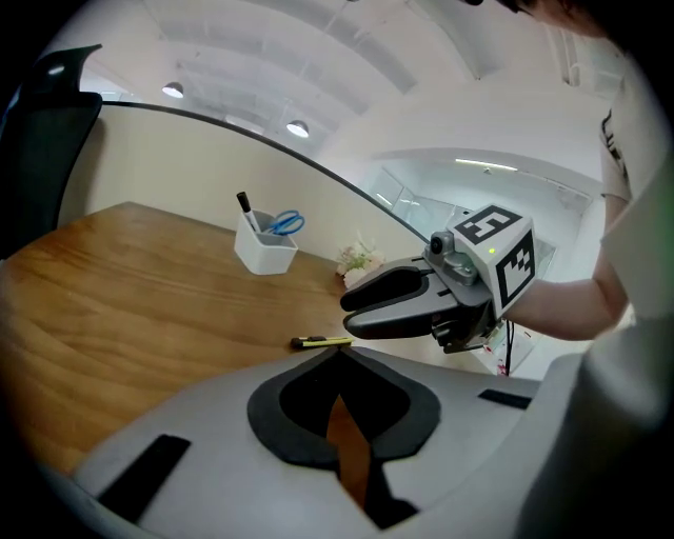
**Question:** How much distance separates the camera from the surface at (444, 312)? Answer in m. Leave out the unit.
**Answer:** 0.111

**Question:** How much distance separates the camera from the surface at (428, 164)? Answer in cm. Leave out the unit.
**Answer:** 296.1

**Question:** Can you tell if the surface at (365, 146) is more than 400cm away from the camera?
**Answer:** No.

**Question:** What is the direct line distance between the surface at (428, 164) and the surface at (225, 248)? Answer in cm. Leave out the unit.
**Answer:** 422.4

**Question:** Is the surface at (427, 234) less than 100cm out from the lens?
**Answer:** No.

